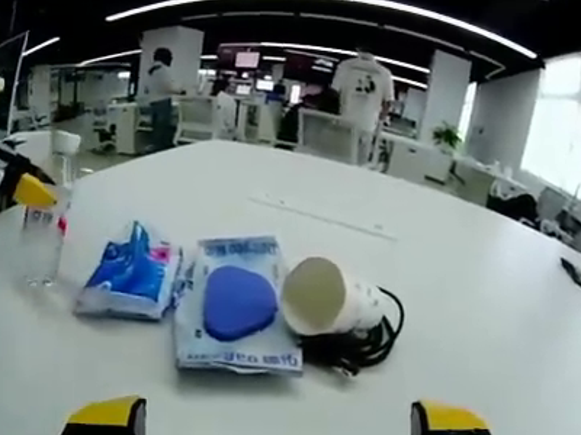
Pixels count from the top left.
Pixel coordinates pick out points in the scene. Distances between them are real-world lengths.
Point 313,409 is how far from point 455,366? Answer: 17.3 centimeters
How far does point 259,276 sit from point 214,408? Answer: 16.9 centimeters
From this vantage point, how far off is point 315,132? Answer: 208.8 centimeters
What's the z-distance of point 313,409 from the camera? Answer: 20.5 centimeters
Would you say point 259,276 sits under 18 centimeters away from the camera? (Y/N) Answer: N
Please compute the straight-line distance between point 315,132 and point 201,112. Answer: 138.5 centimeters
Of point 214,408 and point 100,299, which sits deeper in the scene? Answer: point 100,299
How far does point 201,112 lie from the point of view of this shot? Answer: 285.8 centimeters
